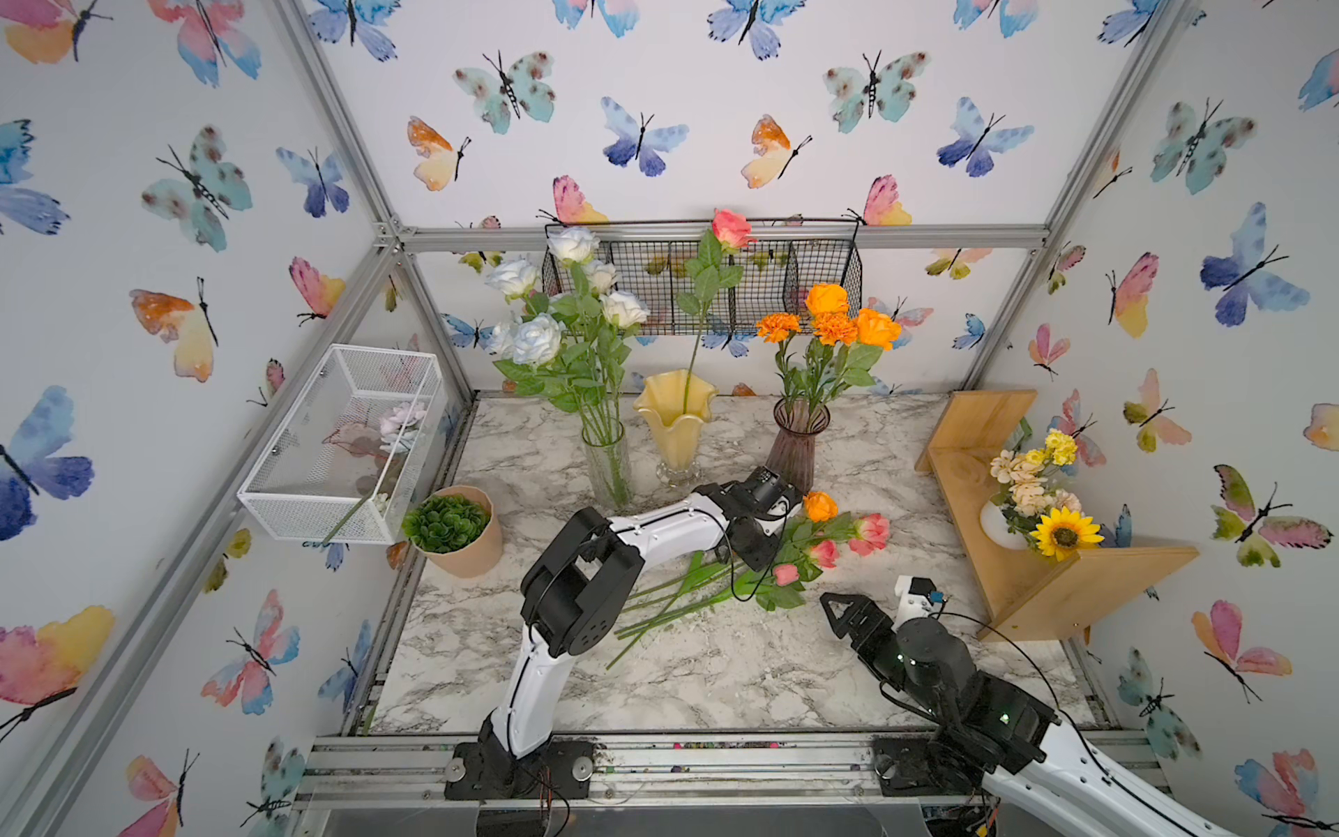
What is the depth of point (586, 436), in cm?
92.2
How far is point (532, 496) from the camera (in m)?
1.062
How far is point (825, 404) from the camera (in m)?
0.913
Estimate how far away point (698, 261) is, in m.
0.866
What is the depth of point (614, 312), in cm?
79.6
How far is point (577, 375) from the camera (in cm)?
85.8
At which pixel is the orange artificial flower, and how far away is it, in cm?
(877, 330), 81.3 cm
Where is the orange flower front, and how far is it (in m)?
(830, 327), 0.819 m
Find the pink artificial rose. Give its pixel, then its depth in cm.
(712, 266), 85.1 cm
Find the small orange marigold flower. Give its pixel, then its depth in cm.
(775, 327), 84.6 cm
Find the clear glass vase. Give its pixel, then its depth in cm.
(604, 439), 94.6 cm
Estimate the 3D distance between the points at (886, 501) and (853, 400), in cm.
28.2
